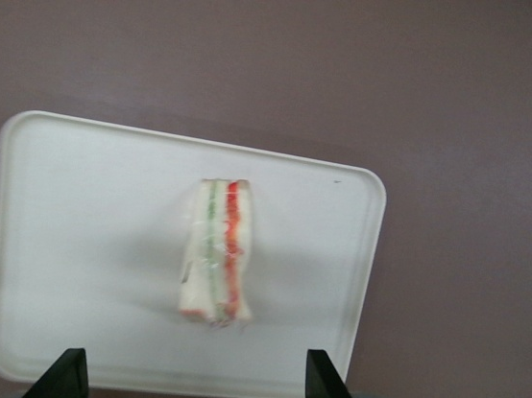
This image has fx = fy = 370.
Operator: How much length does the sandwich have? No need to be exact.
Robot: 14 cm
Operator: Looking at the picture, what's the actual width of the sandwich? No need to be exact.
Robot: 6 cm
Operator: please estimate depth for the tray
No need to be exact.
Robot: 36 cm
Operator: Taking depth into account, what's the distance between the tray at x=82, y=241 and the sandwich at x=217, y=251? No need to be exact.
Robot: 13 cm
